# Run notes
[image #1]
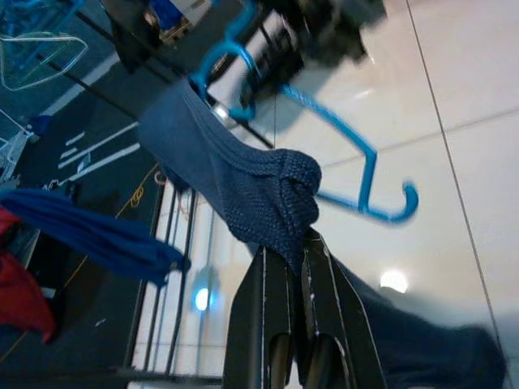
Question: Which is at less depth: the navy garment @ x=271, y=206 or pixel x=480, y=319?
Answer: the navy garment @ x=271, y=206

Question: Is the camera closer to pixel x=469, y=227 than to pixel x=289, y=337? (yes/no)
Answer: no

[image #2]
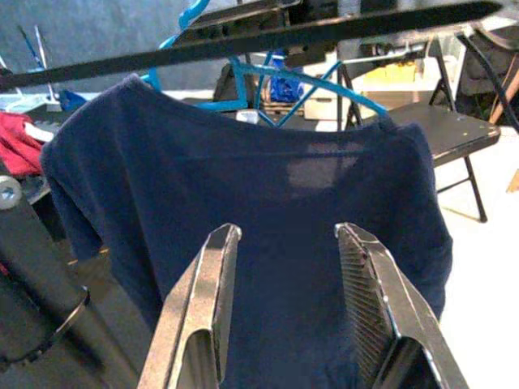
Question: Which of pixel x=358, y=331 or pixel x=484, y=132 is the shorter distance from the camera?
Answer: pixel x=358, y=331

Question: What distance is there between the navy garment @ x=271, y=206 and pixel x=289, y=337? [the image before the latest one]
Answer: 3.7 centimeters

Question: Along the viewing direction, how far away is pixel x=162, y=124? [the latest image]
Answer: 28.4 centimeters

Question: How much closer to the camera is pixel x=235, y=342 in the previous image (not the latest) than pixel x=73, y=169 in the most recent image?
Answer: 24.2 centimeters

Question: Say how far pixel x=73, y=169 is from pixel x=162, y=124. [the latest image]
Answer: 10.2 centimeters

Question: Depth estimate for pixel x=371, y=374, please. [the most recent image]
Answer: 7.7 centimeters

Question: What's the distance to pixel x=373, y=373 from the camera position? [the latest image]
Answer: 7.6 centimeters

